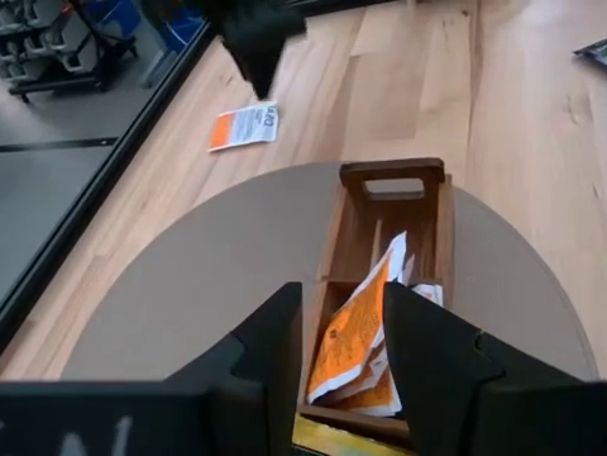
Input: How much distance lies between the spot at x=417, y=270 and the crinkled orange paper sachet @ x=348, y=341, point to point? Tell me briefly.
Output: Best guess: 0.3 feet.
Input: The crinkled orange paper sachet @ x=348, y=341 is less than 0.37 feet from camera, true?
Output: Nope
Input: Is the spot at x=76, y=34 at less than 20 feet from the camera?
Output: Yep
Input: From where this photo was taken, how far away is the spot at x=439, y=430? Tell me briefly.
Output: It's 0.2 feet away.
Input: From the camera, how far is the spot at x=371, y=264? Tell me briefly.
Output: Roughly 1.0 feet.
